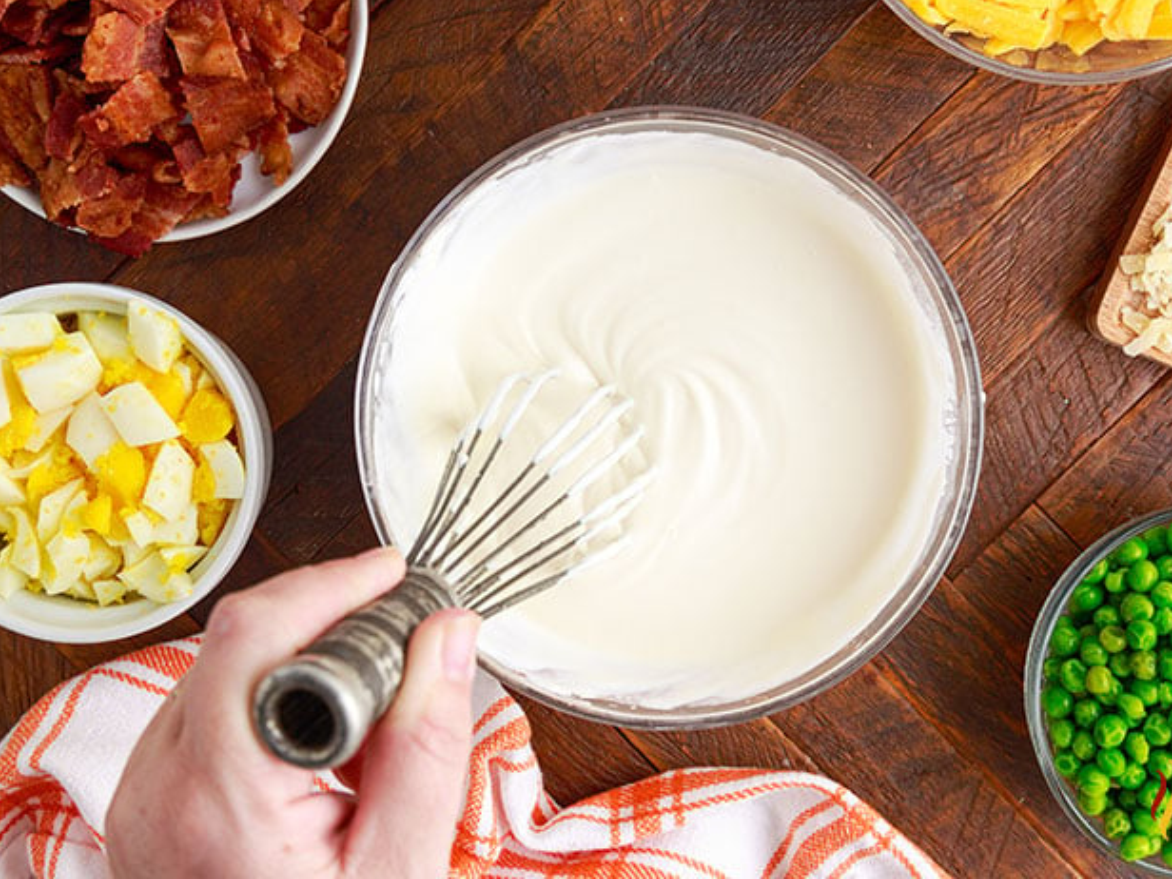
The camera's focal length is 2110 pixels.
The glass mixing bowl @ (925,297) has a width of 8.4 in.
